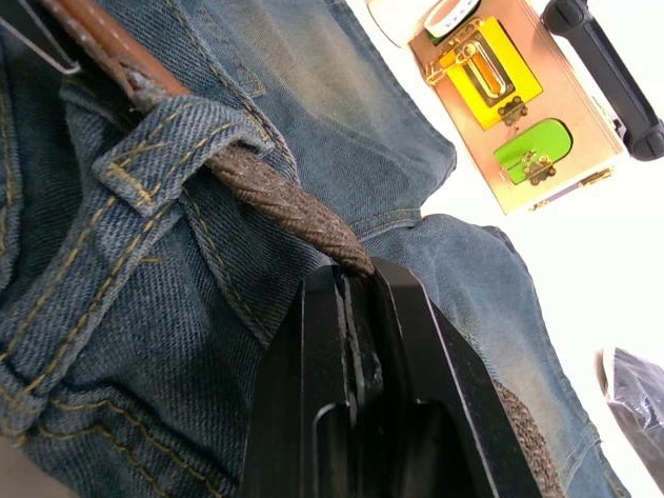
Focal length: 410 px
The braided belt located at (279, 201) — depth? Answer in a sentence.
I'd say 8.5 cm.
Please report the distance between the lens and pixel (143, 315). Tell me briefly.
Approximately 8.3 cm.
what is distance of pixel (383, 79) to the camera
Answer in a sentence.
I'd estimate 37.0 cm.
What's the distance from my viewpoint to pixel (148, 125)? Answer in a sentence.
The depth is 7.4 cm.
Measure how much further back pixel (647, 416) is relative to pixel (68, 471). Tell me briefly.
31.7 cm behind.
Compute the depth of pixel (185, 226) in camera coordinates. Tell me briefly.
About 9.2 cm.
